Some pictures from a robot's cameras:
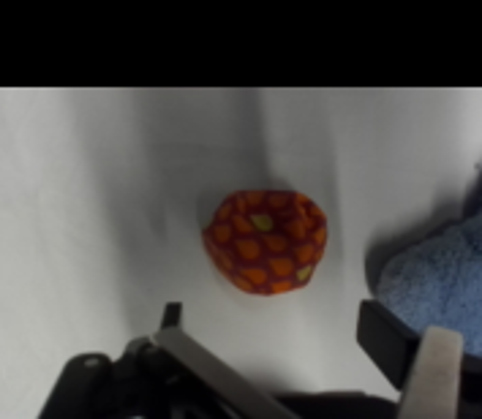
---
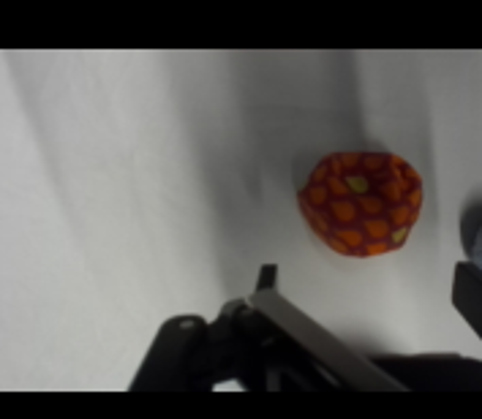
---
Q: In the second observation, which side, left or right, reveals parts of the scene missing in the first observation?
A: left
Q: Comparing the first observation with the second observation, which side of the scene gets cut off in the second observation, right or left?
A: right
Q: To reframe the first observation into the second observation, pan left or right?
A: left
